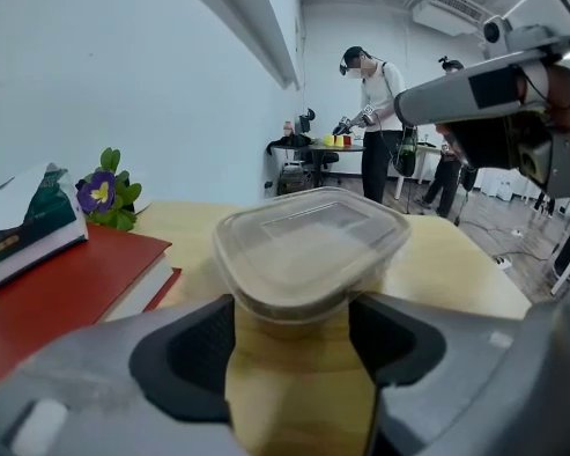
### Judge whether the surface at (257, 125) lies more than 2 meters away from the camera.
no

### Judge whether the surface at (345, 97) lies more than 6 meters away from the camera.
no

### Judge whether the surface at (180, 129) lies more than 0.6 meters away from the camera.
no

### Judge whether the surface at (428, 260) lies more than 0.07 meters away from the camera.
yes

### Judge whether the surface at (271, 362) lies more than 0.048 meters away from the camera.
yes

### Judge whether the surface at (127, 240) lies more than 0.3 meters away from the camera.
no

